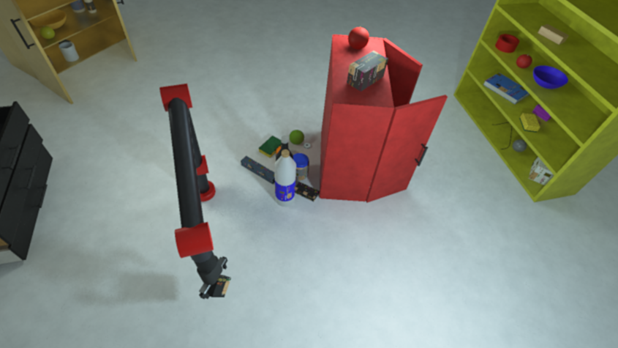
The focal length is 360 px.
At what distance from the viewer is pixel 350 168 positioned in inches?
58.37

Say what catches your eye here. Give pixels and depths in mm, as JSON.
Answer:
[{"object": "box", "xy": [366, 70], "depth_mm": 1229}, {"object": "sponge", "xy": [270, 146], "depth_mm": 1807}]

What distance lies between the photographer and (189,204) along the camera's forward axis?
0.985 metres

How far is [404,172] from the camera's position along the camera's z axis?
1583 millimetres

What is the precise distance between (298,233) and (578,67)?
1.329 metres

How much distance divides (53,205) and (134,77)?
91.9 cm

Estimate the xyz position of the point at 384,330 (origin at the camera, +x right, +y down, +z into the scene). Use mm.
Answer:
(274, 566, 1300)

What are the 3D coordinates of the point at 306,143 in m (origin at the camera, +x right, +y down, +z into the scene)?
(-0.011, -0.159, 1.864)

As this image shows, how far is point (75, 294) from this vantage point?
4.324 feet

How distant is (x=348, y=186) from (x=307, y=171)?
0.224 m

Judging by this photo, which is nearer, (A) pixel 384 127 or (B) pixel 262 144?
(A) pixel 384 127

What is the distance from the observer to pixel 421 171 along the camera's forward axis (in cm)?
179.8

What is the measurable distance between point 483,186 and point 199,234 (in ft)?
4.638

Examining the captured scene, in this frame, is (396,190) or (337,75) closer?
(337,75)

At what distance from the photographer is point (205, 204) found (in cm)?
159.9

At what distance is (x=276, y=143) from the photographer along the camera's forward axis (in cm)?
182.5

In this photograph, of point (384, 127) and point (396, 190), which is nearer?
point (384, 127)

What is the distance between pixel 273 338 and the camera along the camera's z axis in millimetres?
1260
